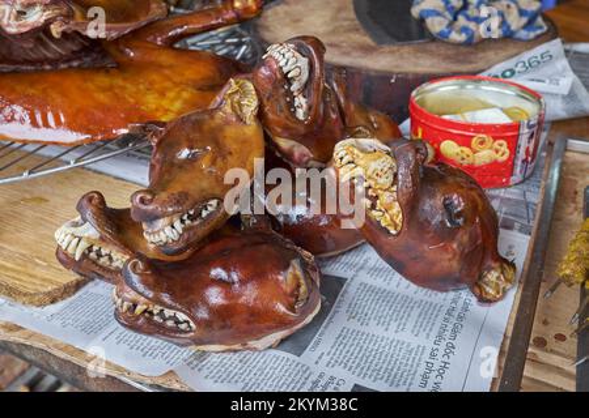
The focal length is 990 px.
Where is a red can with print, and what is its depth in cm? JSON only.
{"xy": [481, 126], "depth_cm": 131.4}
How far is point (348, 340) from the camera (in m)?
1.08
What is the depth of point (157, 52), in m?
1.27
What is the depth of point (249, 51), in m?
1.61
